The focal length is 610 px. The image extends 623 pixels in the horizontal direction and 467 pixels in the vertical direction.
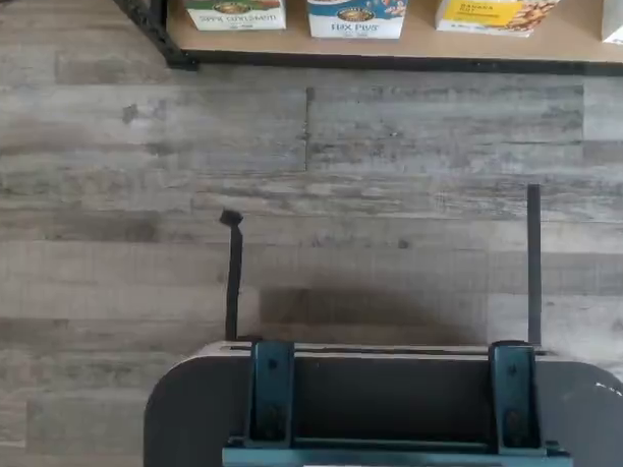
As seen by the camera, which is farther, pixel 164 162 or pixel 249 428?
pixel 164 162

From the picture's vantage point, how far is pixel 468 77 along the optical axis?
3.117 ft

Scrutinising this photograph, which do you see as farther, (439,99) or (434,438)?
(439,99)

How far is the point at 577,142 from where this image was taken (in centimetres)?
93.7

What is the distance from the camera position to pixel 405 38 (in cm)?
88.1

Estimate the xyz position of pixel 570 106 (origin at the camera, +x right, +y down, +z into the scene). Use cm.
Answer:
(39.6, -19.4, 94.1)

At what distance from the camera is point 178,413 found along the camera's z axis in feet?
2.085

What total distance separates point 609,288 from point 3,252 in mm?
946

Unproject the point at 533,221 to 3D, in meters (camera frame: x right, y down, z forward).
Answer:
(0.340, -0.019, 0.936)

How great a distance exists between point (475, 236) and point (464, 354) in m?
0.327

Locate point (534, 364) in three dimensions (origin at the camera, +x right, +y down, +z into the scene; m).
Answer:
(0.216, 0.127, 0.590)

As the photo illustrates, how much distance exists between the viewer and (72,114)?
0.991 m

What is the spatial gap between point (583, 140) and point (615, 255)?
0.181 meters

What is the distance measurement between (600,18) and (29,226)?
913 millimetres

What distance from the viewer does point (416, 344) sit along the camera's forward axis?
0.945 metres

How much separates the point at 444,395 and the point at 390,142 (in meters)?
0.455

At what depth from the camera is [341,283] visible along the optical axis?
95.5cm

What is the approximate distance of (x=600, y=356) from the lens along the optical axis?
0.927m

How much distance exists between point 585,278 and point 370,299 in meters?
0.328

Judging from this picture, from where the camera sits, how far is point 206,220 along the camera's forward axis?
972 millimetres
